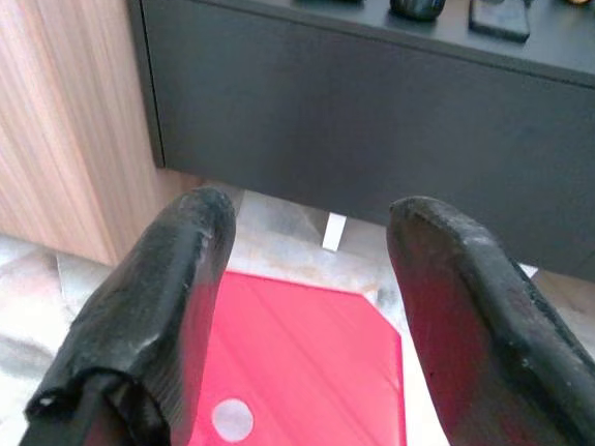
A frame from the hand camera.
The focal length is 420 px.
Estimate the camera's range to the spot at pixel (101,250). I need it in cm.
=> The depth is 69.9 centimetres.
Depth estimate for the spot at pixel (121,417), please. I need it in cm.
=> 6.0 centimetres or so.
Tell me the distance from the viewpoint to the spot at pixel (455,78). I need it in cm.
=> Roughly 52.6 centimetres from the viewpoint.
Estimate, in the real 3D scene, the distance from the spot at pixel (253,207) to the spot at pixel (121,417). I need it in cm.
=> Estimated: 104.4 centimetres.
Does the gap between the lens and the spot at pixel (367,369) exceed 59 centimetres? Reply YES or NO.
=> NO.
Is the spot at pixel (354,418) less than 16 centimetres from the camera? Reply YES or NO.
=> NO.
